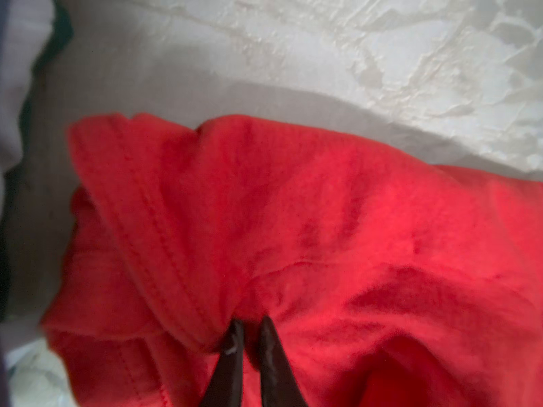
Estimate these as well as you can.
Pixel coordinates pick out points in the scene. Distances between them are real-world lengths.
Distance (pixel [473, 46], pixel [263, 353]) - 14.7 cm
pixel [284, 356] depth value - 7.3 cm
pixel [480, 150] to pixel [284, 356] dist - 12.0 cm
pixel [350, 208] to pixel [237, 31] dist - 7.9 cm
